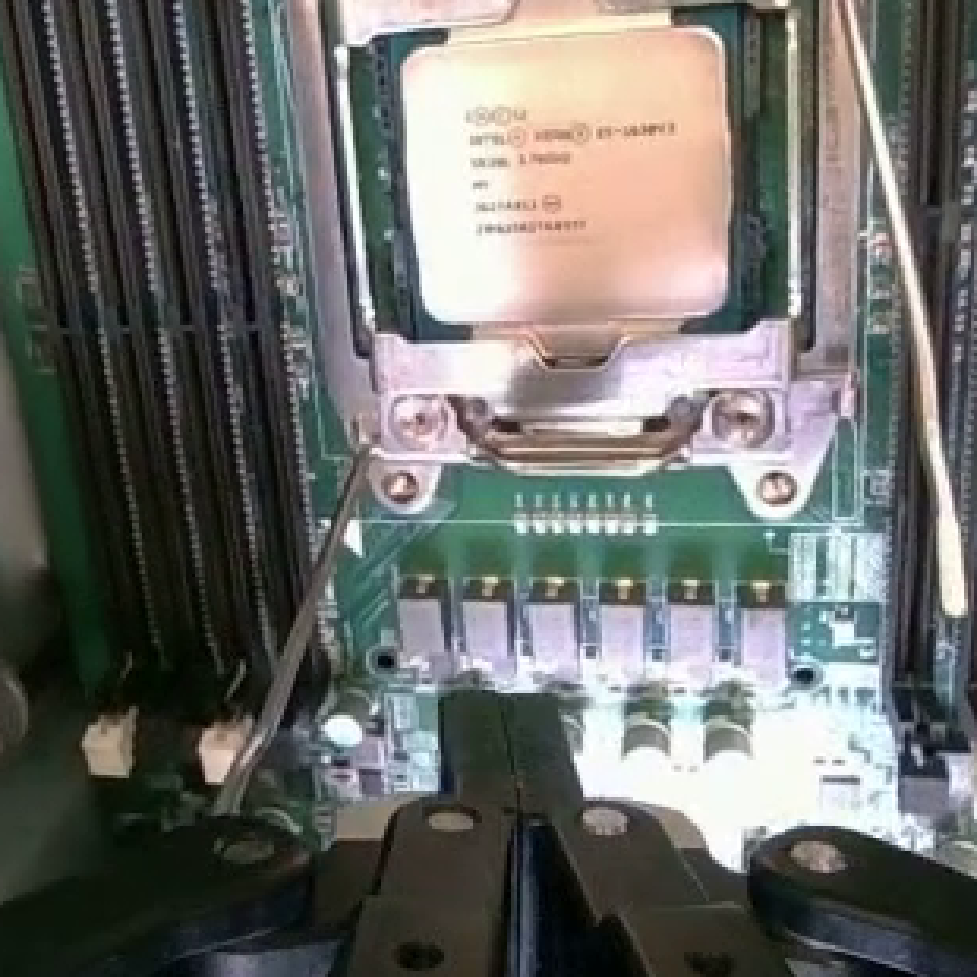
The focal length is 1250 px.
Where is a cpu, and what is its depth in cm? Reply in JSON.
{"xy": [565, 174], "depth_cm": 16.7}
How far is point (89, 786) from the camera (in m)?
0.229
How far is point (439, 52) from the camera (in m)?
0.165
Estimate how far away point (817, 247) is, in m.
0.168
